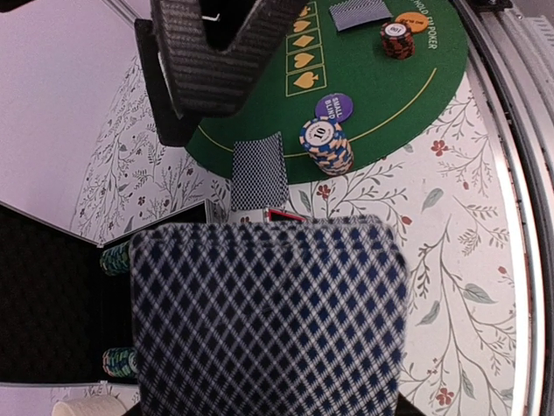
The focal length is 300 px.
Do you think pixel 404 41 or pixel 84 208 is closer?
pixel 404 41

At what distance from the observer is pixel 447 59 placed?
0.970 feet

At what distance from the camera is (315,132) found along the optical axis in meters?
0.275

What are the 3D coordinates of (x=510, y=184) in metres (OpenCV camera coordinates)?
(0.226, -0.022, 0.227)

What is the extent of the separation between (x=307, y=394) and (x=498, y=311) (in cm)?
24.2

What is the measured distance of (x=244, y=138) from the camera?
0.381m

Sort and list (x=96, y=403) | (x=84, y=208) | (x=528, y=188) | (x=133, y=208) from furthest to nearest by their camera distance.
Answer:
(x=84, y=208) → (x=133, y=208) → (x=96, y=403) → (x=528, y=188)

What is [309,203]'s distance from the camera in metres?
0.313

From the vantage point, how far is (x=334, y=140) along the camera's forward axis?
264 mm

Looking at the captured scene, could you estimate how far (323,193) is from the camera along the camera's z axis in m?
0.309

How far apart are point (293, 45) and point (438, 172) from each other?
29.1 cm

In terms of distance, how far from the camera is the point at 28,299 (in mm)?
254

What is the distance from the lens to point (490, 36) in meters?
0.282

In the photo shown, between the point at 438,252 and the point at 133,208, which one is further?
the point at 133,208

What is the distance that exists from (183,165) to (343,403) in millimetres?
408

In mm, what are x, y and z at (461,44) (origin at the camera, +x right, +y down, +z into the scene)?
(238, -209, 293)

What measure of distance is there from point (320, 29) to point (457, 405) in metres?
0.503

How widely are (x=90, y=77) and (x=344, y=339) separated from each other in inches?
29.80

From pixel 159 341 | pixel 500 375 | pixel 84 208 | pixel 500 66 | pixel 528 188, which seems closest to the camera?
pixel 159 341

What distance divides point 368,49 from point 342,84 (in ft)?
0.233

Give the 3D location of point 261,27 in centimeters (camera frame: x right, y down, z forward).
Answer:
(-0.4, -4.2, 6.1)

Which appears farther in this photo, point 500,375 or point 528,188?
point 528,188

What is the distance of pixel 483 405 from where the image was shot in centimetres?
17.4
